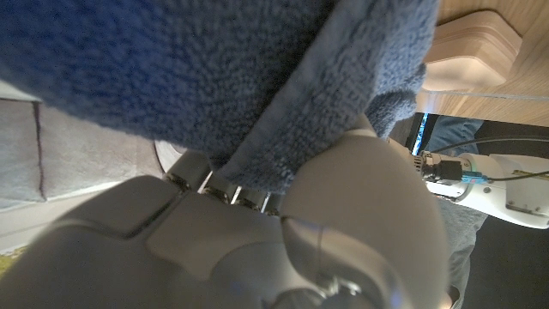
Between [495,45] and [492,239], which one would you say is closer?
[495,45]

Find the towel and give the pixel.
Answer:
(214, 77)

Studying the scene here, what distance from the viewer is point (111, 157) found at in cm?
38.0

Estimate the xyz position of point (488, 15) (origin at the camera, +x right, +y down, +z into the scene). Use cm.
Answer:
(23.1, -14.7, 20.7)

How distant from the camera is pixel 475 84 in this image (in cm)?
26.5

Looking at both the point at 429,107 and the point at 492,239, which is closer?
the point at 429,107

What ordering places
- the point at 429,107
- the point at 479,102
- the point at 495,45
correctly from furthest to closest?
the point at 429,107
the point at 479,102
the point at 495,45

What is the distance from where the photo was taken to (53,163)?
12.30 inches

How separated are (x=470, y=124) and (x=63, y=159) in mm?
1414

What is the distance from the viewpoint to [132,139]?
1.329 ft

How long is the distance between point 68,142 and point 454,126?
53.41 inches

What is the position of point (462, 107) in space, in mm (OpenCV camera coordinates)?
(508, -135, 520)

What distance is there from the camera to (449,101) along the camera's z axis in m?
0.503

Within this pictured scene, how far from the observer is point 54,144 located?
30.9 centimetres

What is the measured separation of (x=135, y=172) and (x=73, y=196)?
0.341 ft

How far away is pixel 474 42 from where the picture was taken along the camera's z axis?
21.4 cm

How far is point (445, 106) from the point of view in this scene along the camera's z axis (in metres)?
0.547

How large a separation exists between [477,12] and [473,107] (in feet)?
1.349
